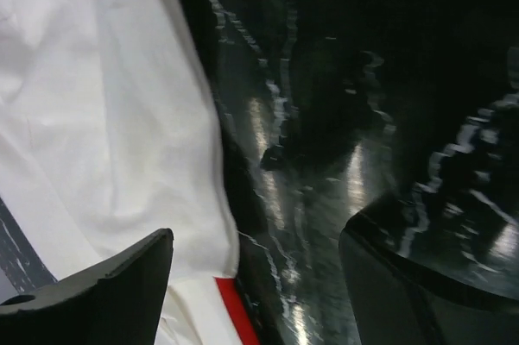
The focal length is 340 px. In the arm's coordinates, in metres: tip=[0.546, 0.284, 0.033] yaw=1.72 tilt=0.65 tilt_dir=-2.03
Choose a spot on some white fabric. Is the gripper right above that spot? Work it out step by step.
White fabric: pixel (99, 135)
Going straight down, the gripper lands at: (279, 212)
Gap right in the image ≈ -0.119 m
Gap up in the image ≈ 0.020 m
Image right, in the arm's axes = (cos(yaw), sin(yaw)) = (cos(1.72), sin(1.72)) = (-0.149, 0.989)
Image up, in the arm's axes = (-sin(yaw), cos(yaw)) = (-0.989, -0.149)
Move = gap right * image right + gap up * image up = -0.119 * (-0.149, 0.989) + 0.020 * (-0.989, -0.149) = (-0.002, -0.121) m
Goal = tip + move = (0.546, 0.284) + (-0.002, -0.121) = (0.544, 0.163) m
Length of the move = sqrt((-0.002)^2 + (-0.121)^2) = 0.121 m
Lined up (within 0.02 m)? 0.121 >= 0.02, so no
